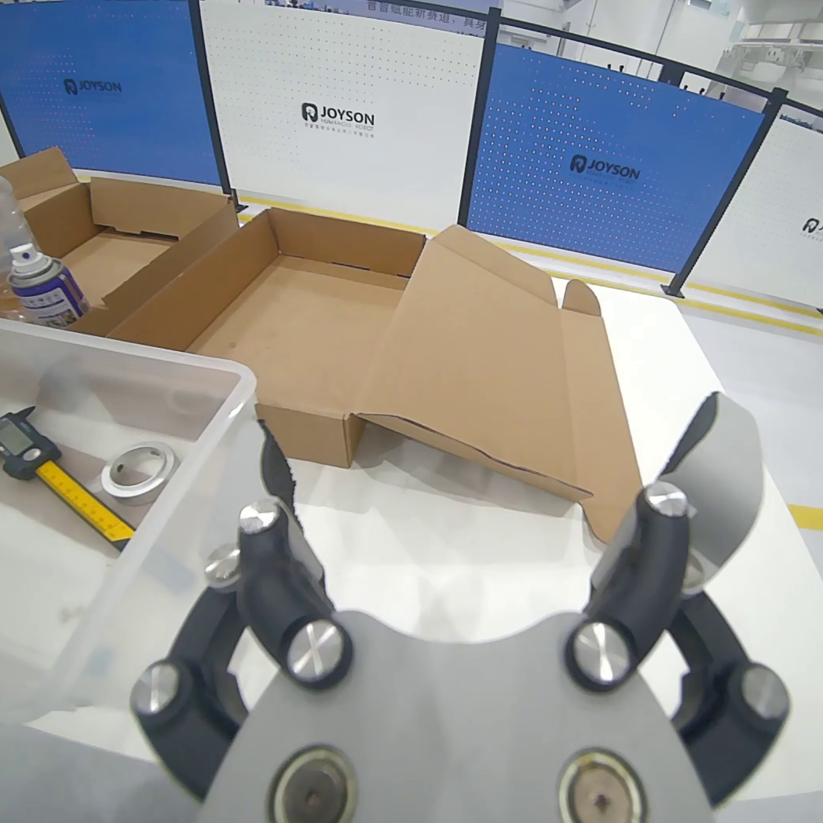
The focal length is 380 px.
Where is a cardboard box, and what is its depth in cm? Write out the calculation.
Location: (465, 358)
Endpoints: (166, 286), (623, 407)
Span in pixels = sqrt((623 - 166)**2 + (407 - 286)**2) = 473 px
Real span ~ 48.0 cm
Distance from the camera = focal length * real span / span in pixels = 380 * 48.0 / 473 = 38.6 cm
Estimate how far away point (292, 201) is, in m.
2.376
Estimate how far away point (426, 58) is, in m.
1.798
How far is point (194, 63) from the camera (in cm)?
184.7
